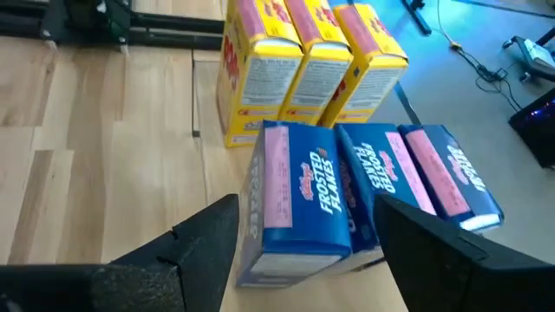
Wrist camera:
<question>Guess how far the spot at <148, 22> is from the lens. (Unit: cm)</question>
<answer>Around 52.6 cm.</answer>
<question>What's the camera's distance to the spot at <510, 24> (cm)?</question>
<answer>That's 334.6 cm.</answer>
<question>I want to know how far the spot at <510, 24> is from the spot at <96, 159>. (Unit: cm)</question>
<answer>Somewhere around 449.4 cm.</answer>
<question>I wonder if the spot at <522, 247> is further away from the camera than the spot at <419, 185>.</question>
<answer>Yes</answer>
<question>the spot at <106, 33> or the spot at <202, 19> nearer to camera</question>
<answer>The spot at <106, 33> is closer.</answer>
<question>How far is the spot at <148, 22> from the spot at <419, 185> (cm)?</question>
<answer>Estimated: 56.3 cm.</answer>
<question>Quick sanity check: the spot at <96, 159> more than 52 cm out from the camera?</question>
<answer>No</answer>
